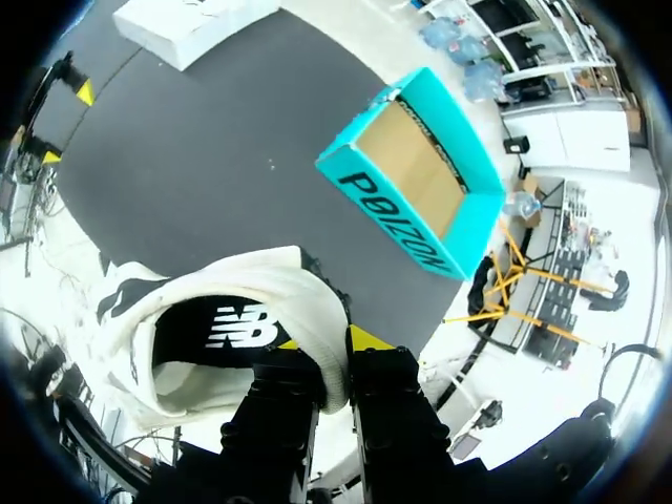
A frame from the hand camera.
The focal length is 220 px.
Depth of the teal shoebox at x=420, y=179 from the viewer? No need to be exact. The teal shoebox at x=420, y=179 is at a depth of 21 in.
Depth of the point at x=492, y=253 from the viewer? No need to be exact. The point at x=492, y=253 is at a depth of 81 in.
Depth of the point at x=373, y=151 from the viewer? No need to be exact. The point at x=373, y=151 is at a depth of 18 in.
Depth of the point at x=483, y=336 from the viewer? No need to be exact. The point at x=483, y=336 is at a depth of 85 in.
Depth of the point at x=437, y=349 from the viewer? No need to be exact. The point at x=437, y=349 is at a depth of 77 in.
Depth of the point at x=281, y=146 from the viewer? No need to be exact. The point at x=281, y=146 is at a depth of 15 in.
